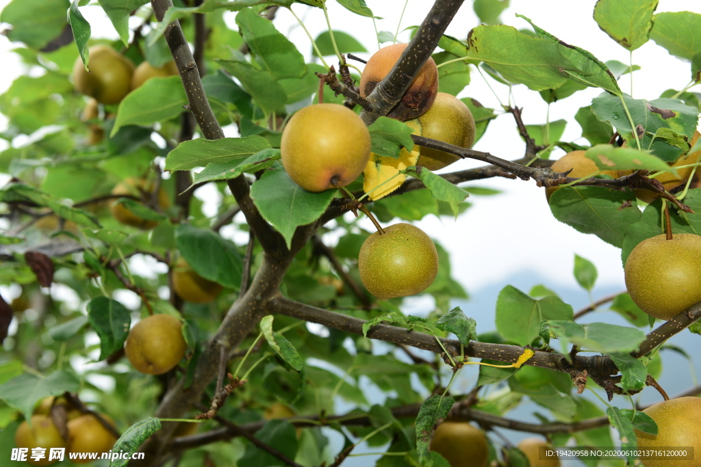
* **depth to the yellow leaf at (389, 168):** 610 mm
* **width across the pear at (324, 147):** 71 mm
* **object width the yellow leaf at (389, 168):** 41 mm
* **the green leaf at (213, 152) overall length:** 88 mm
